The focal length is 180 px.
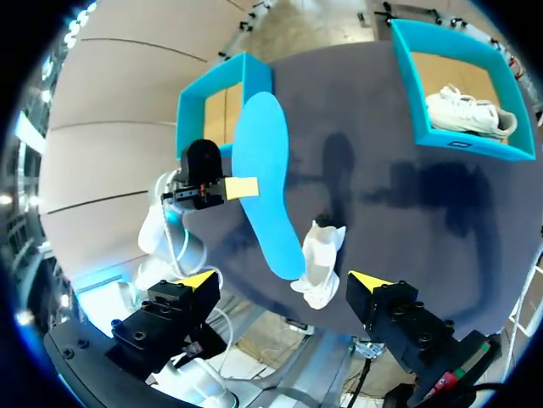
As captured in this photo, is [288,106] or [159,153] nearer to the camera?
[288,106]

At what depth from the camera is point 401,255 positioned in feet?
1.295

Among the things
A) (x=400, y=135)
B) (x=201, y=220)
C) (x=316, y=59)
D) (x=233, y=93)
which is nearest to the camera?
(x=400, y=135)

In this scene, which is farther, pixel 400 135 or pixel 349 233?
pixel 349 233

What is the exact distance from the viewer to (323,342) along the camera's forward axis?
2.462ft

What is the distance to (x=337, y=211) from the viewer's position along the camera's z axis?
47.1cm

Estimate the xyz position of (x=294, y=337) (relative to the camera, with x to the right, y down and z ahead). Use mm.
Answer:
(134, 1472, 1665)

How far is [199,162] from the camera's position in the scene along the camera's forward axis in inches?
10.09

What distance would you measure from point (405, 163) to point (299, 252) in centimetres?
35.2

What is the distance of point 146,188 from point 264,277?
4.366ft

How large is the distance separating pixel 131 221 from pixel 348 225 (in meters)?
1.644

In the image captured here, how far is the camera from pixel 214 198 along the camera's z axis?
0.253 meters

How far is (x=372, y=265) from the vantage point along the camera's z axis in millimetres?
442

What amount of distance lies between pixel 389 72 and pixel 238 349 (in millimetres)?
3642

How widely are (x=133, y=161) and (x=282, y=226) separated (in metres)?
1.630

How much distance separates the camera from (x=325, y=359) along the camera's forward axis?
630 millimetres

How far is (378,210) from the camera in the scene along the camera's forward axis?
0.413 metres

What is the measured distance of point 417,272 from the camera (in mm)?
374

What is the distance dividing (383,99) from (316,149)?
0.240 metres

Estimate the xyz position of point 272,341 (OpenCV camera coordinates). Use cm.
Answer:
(-13.6, 173.0, 188.2)

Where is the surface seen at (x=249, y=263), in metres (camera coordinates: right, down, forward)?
(-0.136, 0.213, 0.680)

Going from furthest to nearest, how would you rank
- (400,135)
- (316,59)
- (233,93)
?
(233,93) > (316,59) > (400,135)
